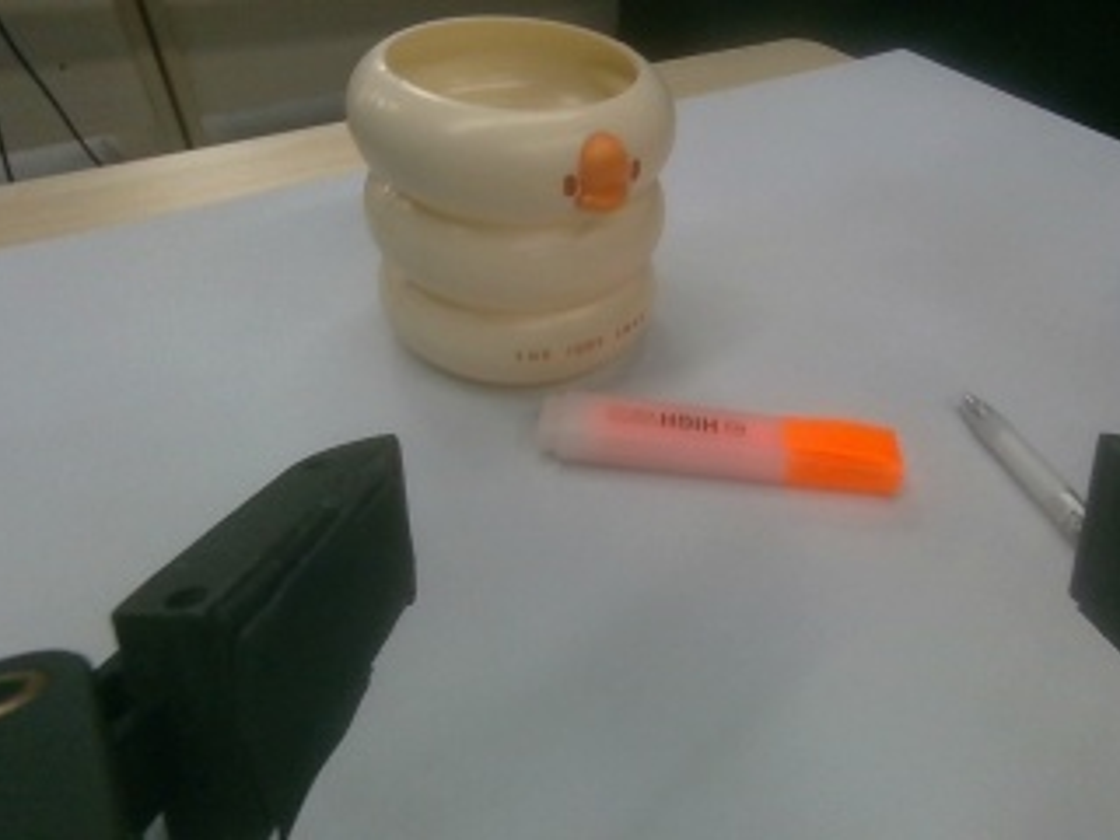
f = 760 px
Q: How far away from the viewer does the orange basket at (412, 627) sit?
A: I can't see the orange basket here.
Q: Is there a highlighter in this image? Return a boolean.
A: True
